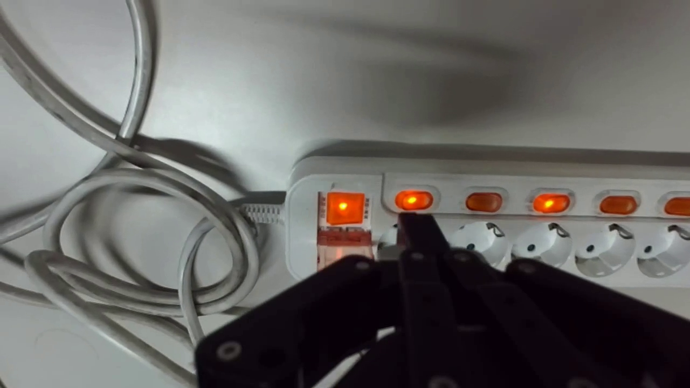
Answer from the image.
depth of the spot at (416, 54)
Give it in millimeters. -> approximately 234 millimeters
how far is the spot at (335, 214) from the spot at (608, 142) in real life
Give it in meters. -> approximately 0.189 meters
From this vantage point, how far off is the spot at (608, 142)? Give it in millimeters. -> approximately 263 millimeters
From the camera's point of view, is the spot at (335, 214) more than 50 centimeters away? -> no
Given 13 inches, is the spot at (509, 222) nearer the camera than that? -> yes
